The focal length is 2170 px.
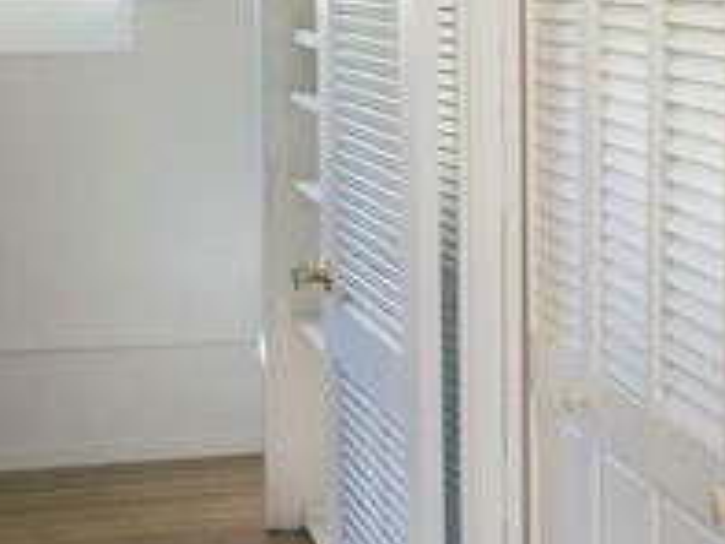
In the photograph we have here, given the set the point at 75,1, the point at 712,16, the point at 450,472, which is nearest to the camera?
the point at 712,16

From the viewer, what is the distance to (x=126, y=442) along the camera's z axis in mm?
6485

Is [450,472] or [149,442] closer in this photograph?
[450,472]

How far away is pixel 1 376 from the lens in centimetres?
641

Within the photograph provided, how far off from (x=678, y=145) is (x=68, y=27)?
13.9ft

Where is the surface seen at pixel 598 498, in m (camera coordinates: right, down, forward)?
(0.28, 0.27, 2.62)

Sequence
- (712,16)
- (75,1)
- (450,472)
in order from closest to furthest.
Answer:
(712,16)
(450,472)
(75,1)

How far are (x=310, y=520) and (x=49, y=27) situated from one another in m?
1.67

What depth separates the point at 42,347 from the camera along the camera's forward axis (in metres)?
6.41

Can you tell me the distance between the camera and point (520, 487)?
2.88 meters

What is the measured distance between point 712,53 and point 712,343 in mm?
301

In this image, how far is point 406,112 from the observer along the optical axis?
2948 millimetres

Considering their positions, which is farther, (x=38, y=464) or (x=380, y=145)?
(x=38, y=464)

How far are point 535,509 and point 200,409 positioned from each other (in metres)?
3.71

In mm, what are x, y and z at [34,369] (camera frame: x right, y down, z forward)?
(-933, 280, 6417)

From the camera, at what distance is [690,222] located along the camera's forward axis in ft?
7.43

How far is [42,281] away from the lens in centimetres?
637

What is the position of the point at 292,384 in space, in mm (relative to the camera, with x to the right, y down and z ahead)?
(-175, 286, 5597)

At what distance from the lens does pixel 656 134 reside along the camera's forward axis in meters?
2.33

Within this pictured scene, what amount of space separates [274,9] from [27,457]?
1799 mm

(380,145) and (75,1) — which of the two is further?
(75,1)

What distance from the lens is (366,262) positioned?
11.2 feet

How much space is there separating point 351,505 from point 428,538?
0.66 metres
